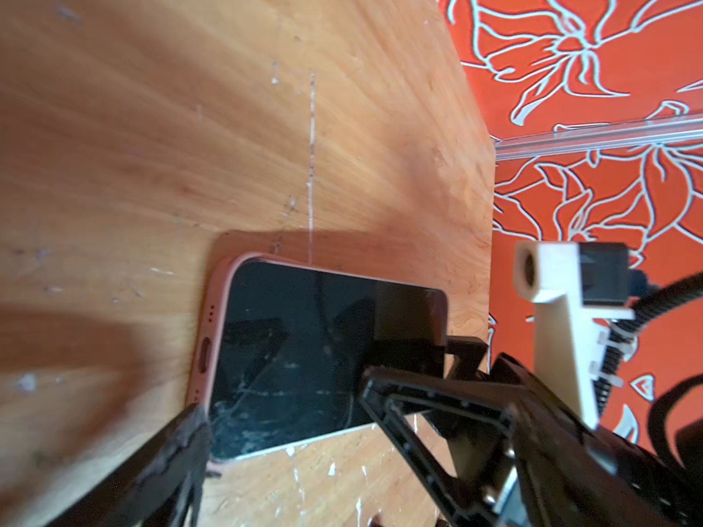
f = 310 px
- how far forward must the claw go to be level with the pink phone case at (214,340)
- About 2.4 cm
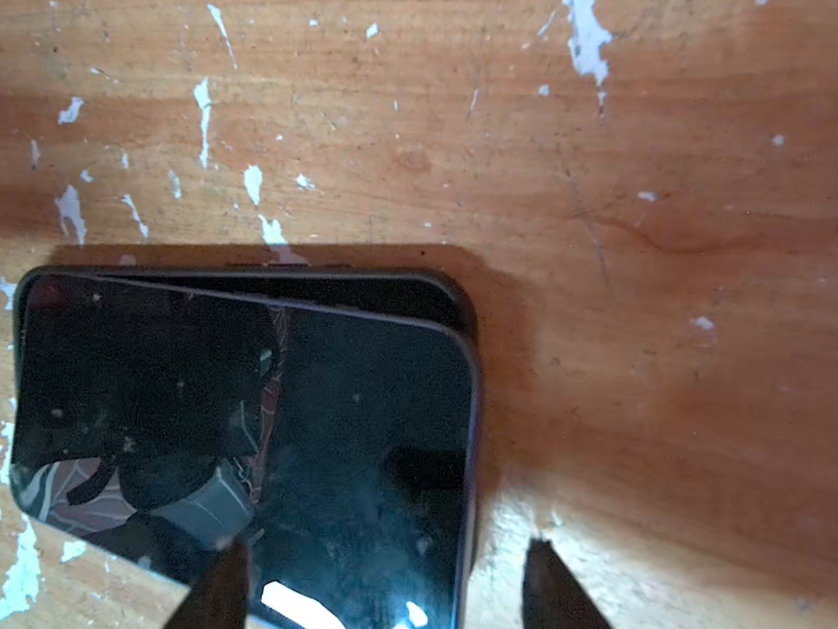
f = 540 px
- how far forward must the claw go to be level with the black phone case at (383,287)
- About 4.9 cm
